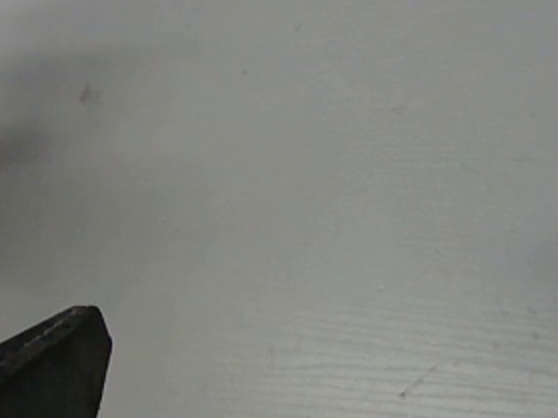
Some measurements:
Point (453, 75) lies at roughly 0.388 m from the camera.
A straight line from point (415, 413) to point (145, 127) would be 0.229 m long.
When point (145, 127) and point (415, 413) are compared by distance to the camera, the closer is point (415, 413).
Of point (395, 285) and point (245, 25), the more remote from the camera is point (245, 25).
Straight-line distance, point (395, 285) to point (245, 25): 0.184 m.
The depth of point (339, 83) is 0.416 m.
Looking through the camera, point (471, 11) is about 0.396 m away.
